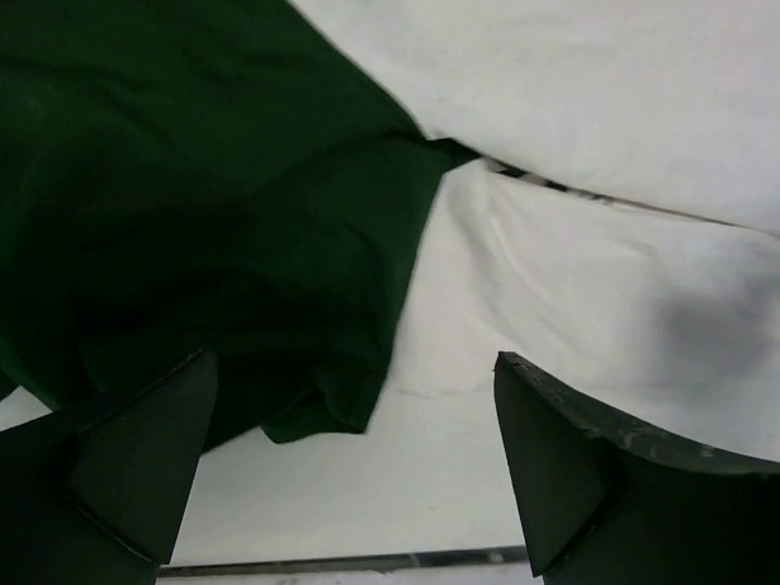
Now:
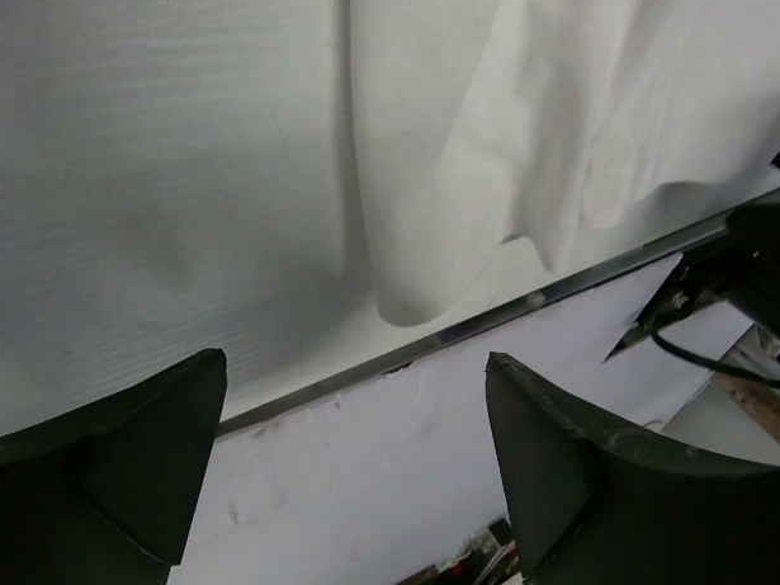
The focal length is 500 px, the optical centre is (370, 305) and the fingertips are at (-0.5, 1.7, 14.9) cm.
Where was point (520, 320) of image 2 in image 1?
[481, 568]
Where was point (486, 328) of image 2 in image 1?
[454, 564]
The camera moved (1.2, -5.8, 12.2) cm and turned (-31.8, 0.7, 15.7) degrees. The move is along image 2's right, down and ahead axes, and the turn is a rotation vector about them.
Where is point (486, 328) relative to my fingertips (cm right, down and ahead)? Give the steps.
In image 1: (454, 564)
Lens distortion: small
With the camera's turn undone = (454, 564) rotated by (31.8, -0.7, -15.7) degrees = (464, 242)
Disparity in y = 242 - 328 = -86 px
Pixels from centre = 242 - 305 = -63 px
Depth = (focal length * move down - pixels from centre * move ahead) / disparity = (500 * (-5.8) - (-63) * 12.2) / (-86) = (-2900 - (-768.6)) / (-86) = -2131.4 / (-86) = 24.8 cm
Right of the camera = (x - centre x) * depth / focal length = (486 - 370) * 24.8 / 500 = 5.8 cm
Down from the camera = (y - centre y) * depth / focal length = (328 - 305) * 24.8 / 500 = 1.1 cm
From the fingertips = (right, down, depth) - fingertips = (5.8, 1.1, 24.8) - (-0.5, 1.7, 14.9) = (6.3, -0.6, 9.9) cm
Would closing now pinch that exact spot? no
